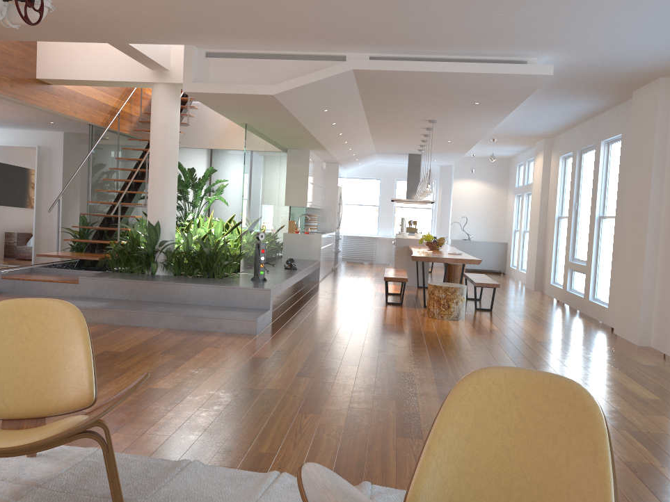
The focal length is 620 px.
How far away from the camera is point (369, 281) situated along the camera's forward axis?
438 inches

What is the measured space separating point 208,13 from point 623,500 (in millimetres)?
4309

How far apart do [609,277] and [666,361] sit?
2352 mm

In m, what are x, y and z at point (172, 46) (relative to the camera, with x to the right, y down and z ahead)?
(-1.84, -2.32, 6.99)

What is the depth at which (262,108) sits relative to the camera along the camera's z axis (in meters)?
6.61

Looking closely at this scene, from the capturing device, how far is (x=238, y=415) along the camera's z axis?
3.53 meters

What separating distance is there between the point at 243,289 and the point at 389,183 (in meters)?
9.67

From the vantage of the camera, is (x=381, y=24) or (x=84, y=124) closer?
(x=381, y=24)

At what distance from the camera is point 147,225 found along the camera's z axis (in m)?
7.25

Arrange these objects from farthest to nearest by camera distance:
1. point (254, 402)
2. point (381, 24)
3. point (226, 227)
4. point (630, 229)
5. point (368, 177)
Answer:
point (368, 177)
point (226, 227)
point (630, 229)
point (381, 24)
point (254, 402)

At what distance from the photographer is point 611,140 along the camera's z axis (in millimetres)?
8041

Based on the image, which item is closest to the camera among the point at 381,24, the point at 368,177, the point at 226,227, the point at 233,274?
the point at 381,24

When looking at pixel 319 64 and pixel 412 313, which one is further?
pixel 412 313

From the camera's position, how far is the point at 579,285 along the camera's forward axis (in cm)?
906

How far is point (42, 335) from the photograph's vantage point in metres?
2.64

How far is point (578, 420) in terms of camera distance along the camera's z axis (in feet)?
5.67

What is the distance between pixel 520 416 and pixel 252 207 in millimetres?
6811

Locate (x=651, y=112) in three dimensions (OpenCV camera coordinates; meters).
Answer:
(3.23, -1.41, 6.31)

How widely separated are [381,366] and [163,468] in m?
2.40

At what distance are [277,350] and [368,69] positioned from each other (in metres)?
2.68

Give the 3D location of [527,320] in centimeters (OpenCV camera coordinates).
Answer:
(235, 86, 757)

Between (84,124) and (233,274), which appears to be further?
(84,124)

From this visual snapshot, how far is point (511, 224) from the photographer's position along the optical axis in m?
14.2
